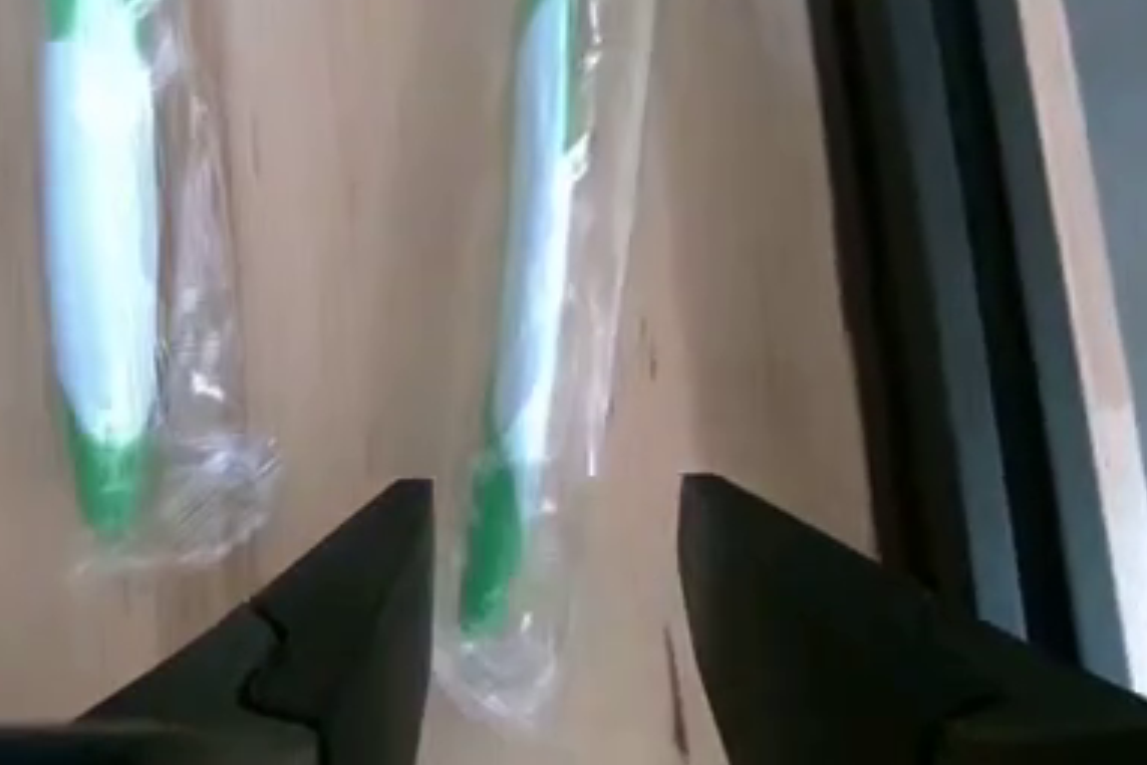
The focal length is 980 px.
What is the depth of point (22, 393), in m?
0.12
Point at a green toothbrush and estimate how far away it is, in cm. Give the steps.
Position in the image: (94, 28)
Opposite edges: (43, 170), (155, 170)
Span in the image = 155 − 43 = 112 px
Actual span ≈ 1.4 cm
Distance from the camera = focal length × actual span / span in the image = 980 × 1.4 / 112 = 12.2 cm
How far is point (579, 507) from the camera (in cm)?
13.3
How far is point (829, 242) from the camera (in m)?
0.14
